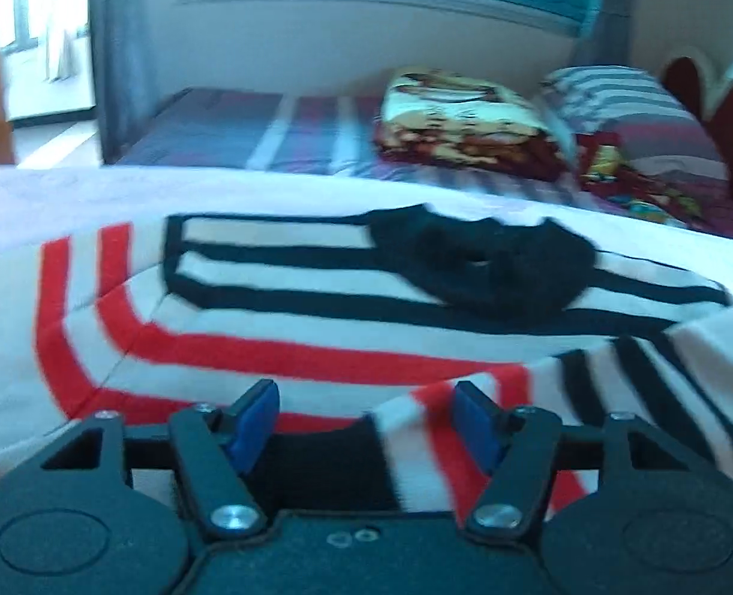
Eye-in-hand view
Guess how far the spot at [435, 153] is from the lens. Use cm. 103.5
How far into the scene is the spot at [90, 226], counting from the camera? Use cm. 25.7
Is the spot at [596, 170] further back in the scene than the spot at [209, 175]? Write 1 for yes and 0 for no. 1
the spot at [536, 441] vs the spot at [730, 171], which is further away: spot at [730, 171]
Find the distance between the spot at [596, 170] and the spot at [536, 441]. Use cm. 118.4
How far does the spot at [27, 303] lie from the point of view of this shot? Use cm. 18.4
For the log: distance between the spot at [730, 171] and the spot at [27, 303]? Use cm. 174.4
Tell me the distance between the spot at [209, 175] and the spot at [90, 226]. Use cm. 10.6
